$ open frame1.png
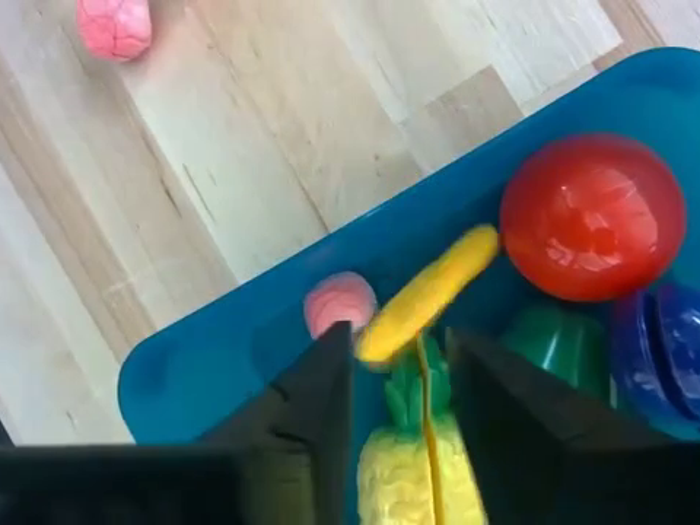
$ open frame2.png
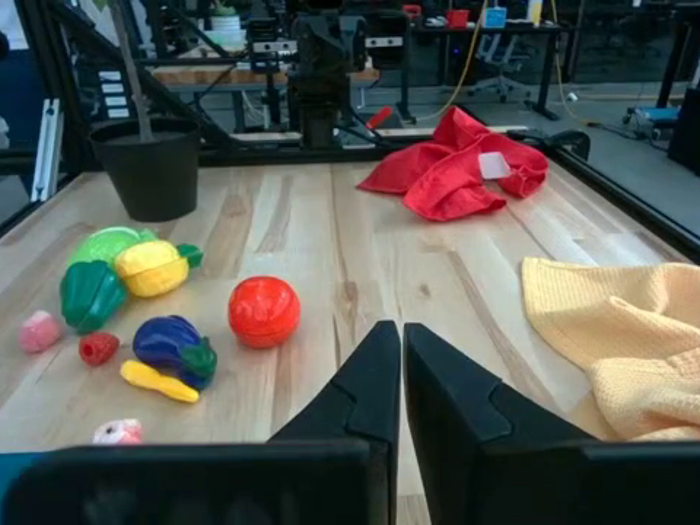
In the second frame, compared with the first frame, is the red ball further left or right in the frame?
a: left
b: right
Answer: a
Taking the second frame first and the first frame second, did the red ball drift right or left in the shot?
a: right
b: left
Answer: a
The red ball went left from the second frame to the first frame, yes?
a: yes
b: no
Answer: b
